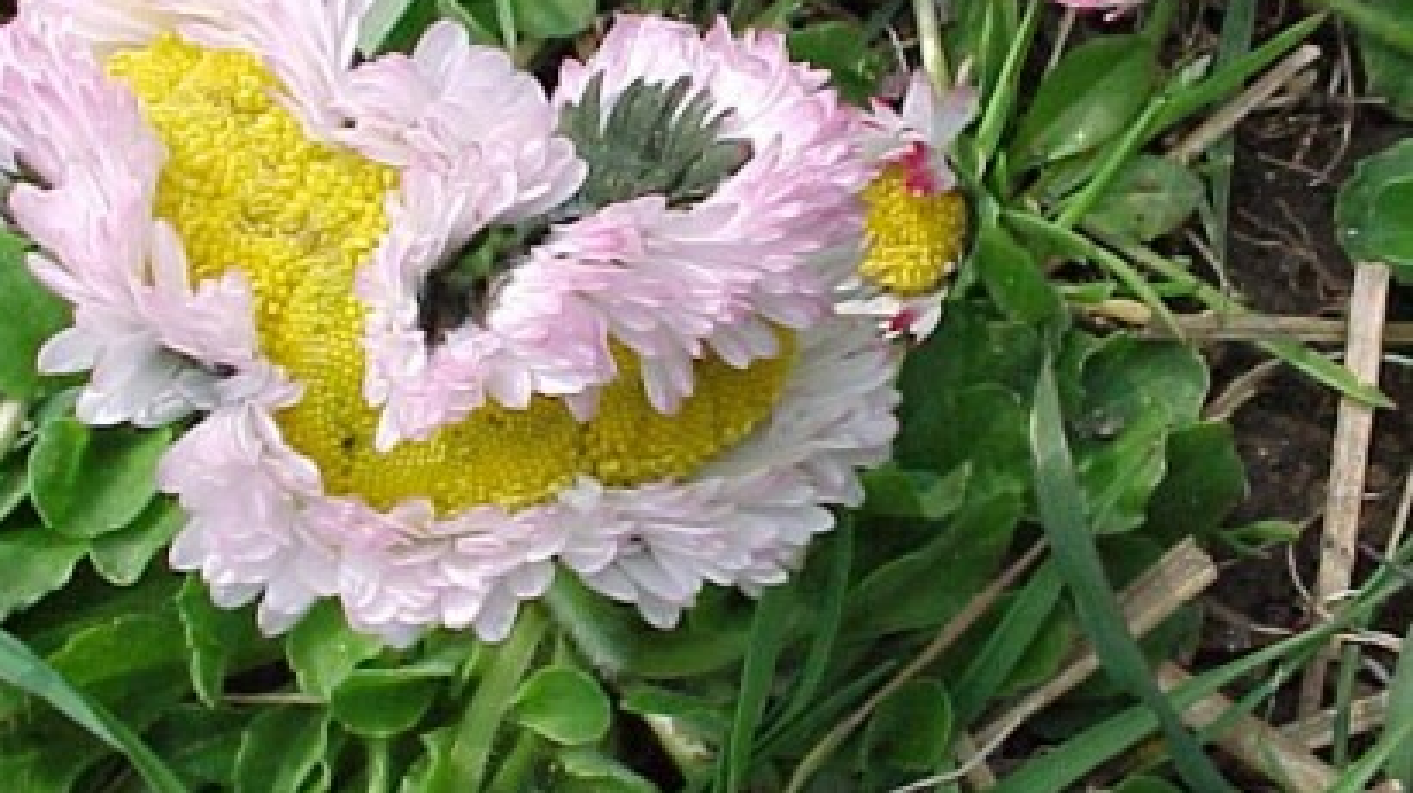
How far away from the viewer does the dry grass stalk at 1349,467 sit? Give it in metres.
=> 0.350 m
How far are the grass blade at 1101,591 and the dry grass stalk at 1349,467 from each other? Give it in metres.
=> 0.039 m
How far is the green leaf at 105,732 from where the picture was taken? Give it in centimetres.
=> 31.2 cm
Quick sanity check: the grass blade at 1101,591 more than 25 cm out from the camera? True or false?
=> true
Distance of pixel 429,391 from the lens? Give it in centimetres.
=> 27.6 cm
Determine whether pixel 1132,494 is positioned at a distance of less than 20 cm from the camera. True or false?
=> false
